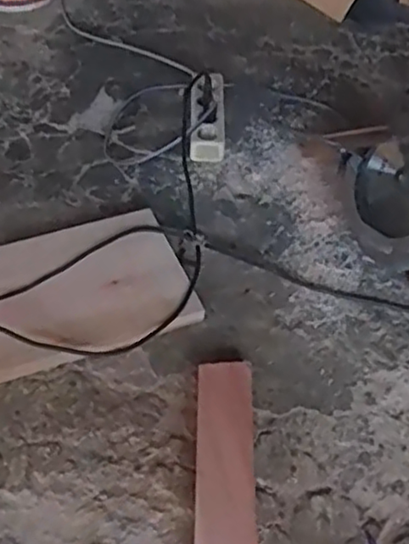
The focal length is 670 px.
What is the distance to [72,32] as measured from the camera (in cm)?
139.2

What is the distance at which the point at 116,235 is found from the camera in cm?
95.5

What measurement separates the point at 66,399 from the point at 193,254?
28.2cm

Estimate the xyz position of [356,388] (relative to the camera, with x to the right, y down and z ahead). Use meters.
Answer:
(0.190, 0.147, 0.857)

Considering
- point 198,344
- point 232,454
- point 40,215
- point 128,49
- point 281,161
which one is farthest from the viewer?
point 128,49

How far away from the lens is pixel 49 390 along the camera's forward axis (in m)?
0.822

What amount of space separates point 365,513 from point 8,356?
452mm

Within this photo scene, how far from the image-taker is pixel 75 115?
119.5cm

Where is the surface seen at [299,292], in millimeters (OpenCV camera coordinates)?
(132, 29, 945)

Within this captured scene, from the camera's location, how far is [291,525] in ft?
2.408

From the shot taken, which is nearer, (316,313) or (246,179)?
(316,313)

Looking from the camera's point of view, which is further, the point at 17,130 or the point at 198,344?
the point at 17,130

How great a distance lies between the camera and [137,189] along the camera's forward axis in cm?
107.7

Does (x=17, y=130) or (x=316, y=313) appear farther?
(x=17, y=130)

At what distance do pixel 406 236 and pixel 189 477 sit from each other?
413 mm

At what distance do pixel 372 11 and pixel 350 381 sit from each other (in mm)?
931

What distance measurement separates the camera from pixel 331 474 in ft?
2.560

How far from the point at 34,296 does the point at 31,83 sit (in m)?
0.536

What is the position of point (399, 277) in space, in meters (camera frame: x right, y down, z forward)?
(0.274, 0.008, 0.974)

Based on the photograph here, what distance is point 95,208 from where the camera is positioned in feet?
3.425

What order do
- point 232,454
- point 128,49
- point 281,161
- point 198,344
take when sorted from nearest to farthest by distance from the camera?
1. point 232,454
2. point 198,344
3. point 281,161
4. point 128,49

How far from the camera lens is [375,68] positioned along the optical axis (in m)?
1.356

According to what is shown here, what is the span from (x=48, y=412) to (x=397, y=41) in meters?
1.056
